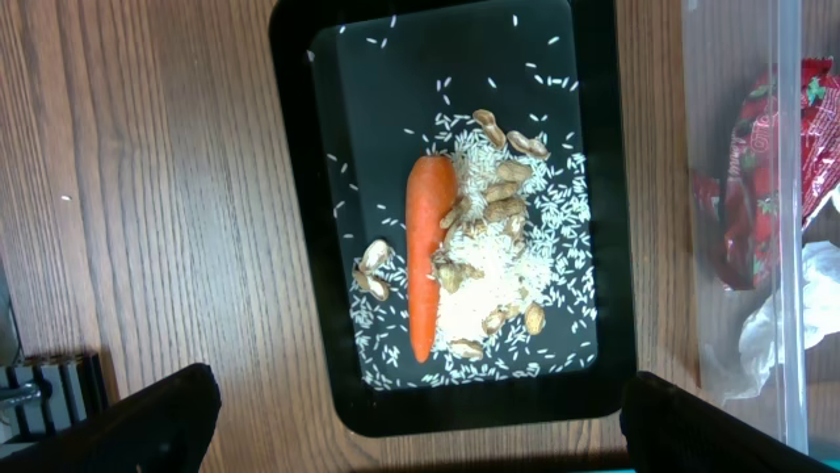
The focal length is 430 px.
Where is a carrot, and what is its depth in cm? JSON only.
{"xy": [433, 181], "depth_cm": 25.5}
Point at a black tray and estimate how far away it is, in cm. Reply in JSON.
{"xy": [575, 394], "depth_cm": 29.5}
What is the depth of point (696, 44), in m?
0.260
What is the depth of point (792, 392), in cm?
19.7
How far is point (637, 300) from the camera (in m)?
0.288
